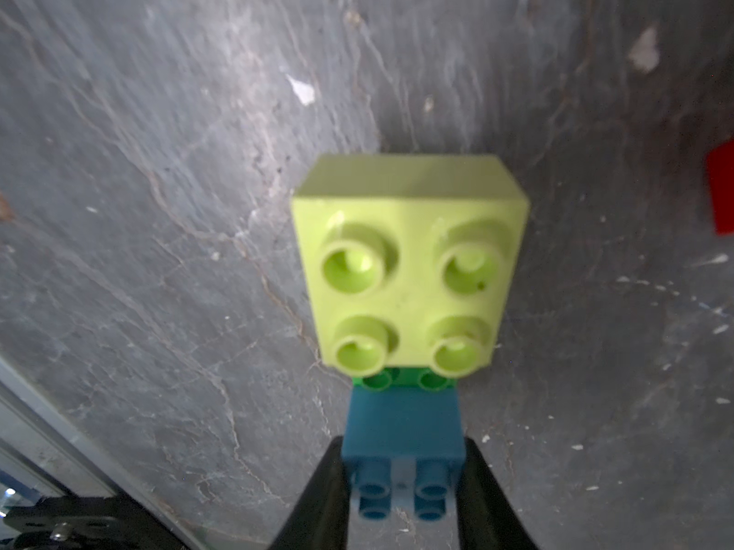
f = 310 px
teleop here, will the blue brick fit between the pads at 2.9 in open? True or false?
true

